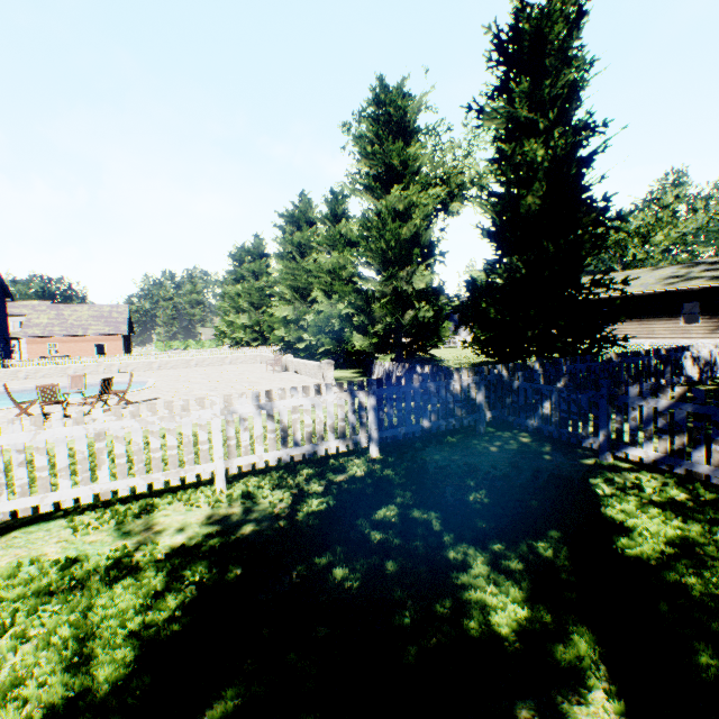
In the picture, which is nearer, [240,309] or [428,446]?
[428,446]

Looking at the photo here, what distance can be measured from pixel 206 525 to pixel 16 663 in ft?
6.47

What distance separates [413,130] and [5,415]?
1902cm

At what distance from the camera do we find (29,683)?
241 centimetres

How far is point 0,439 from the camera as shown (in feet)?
14.0

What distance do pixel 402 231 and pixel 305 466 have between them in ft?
40.4

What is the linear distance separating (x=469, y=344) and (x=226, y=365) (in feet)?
72.6

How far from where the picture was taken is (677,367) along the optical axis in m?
11.7

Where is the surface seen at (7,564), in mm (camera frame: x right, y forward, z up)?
(-3748, 3826, -2182)

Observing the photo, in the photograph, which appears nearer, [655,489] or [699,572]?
[699,572]

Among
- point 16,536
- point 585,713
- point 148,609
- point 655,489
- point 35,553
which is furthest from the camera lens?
point 655,489

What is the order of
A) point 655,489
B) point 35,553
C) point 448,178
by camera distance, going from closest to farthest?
point 35,553 < point 655,489 < point 448,178

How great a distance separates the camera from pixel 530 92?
33.6 ft

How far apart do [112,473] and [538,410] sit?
26.3ft

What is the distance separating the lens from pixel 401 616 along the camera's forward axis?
2852 mm

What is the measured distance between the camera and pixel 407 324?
15.8 metres

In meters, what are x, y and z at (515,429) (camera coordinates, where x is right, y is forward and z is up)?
(3.47, 8.02, -1.57)

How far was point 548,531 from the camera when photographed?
391 centimetres

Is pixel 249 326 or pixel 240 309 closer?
pixel 249 326

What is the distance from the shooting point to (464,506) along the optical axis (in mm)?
4684

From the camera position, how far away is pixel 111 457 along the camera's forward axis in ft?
22.9

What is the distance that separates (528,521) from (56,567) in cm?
512

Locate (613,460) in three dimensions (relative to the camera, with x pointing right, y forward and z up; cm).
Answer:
(427, 604, -169)
